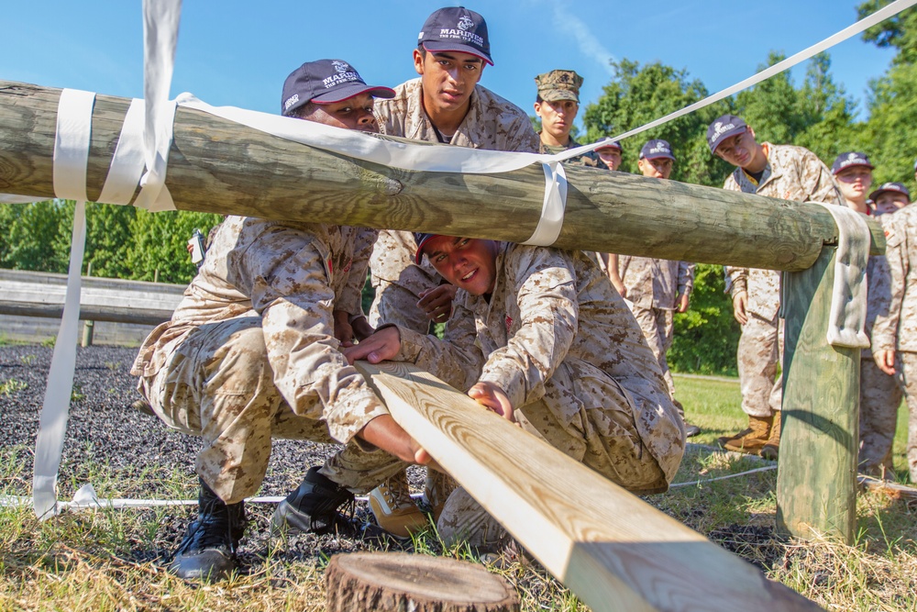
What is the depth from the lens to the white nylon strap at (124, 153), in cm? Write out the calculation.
Edge pixels: (143, 100), (109, 203)
True size across the view: about 30.0 cm
Size in the image = sqrt((143 - 109)^2 + (203 - 100)^2) = 108 px
Focal length: about 770 px
Depth = focal length * true size / size in the image = 770 * 30.0 / 108 = 213.9 cm
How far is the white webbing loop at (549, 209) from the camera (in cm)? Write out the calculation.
Edge pixels: (560, 162), (540, 246)
True size across the view: about 28.5 cm
Size in the image = sqrt((560 - 540)^2 + (246 - 162)^2) = 86 px
Depth = focal length * true size / size in the image = 770 * 28.5 / 86 = 255.2 cm
